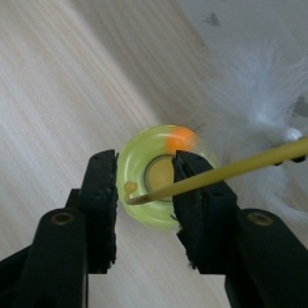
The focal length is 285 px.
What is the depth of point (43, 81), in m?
0.285
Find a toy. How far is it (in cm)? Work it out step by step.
Position in the image: (141, 176)
Edges: (142, 221), (161, 125)
Span in the image = √((161 - 142)² + (221 - 125)²) = 98 px
True span ≈ 8.2 cm
Depth = focal length × true span / span in the image = 285 × 8.2 / 98 = 23.8 cm
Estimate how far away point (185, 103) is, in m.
0.277
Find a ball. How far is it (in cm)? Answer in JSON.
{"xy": [180, 138], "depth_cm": 23.0}
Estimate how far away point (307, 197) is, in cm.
26.8
